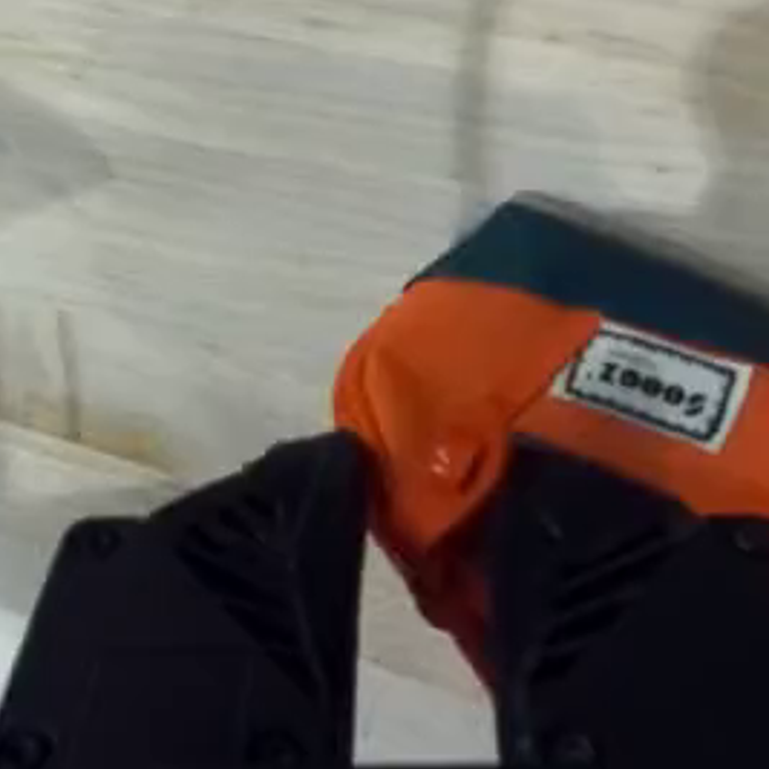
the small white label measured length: 1.4 inches
